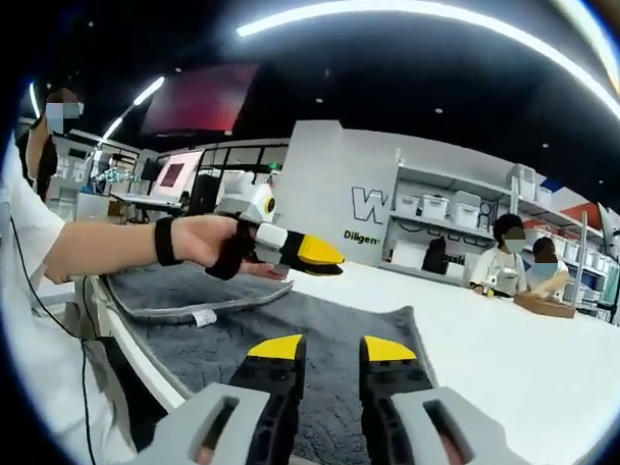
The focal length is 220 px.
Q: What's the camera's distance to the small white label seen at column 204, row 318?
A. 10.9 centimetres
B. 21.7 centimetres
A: B.
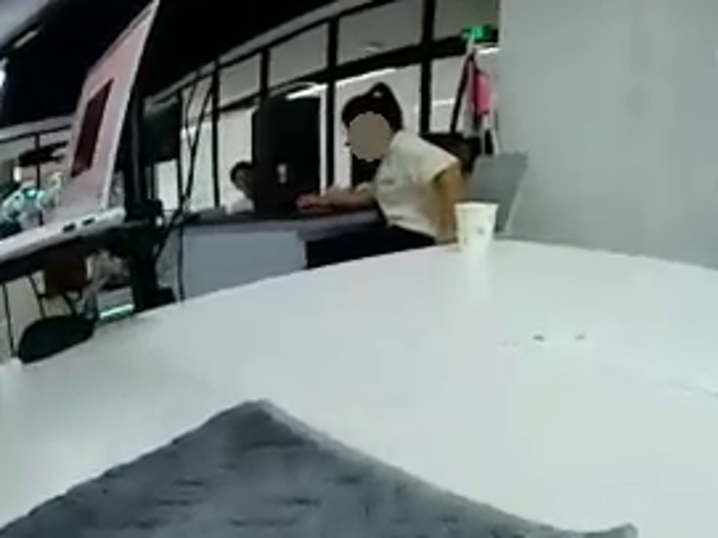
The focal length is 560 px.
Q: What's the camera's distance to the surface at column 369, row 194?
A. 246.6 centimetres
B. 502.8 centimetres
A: A.
